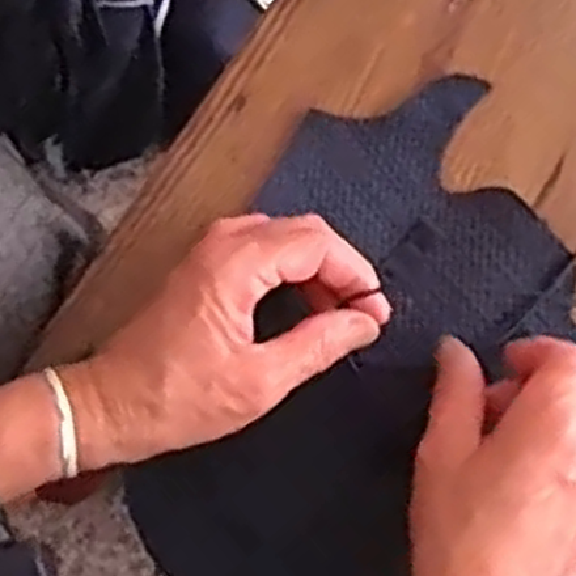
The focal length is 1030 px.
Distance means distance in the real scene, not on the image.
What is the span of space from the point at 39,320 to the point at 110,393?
0.086 metres

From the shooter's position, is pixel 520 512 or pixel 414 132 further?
pixel 414 132

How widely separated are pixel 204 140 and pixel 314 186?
57 millimetres

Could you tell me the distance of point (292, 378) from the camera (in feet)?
1.328

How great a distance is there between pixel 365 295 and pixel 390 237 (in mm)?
63

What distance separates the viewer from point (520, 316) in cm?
46.6

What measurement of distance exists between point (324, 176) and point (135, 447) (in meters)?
0.159

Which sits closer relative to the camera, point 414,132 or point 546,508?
point 546,508

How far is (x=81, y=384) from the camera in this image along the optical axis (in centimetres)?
39.4

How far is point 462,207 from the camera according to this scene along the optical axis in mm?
479

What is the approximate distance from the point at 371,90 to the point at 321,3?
5.0 cm

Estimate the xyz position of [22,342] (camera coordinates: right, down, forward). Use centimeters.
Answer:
(-11.7, 2.4, 45.2)

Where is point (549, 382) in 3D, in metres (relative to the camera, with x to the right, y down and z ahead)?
(0.099, 0.036, 0.391)

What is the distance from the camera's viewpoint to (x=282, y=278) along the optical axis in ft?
1.327

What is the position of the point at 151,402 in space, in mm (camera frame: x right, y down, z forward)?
(-52, 43, 387)

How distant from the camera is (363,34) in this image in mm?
494

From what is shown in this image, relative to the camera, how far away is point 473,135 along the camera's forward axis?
48.6 cm

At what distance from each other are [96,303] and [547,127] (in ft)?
0.746

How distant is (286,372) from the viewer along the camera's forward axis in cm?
40.3

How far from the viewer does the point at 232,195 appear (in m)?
0.484
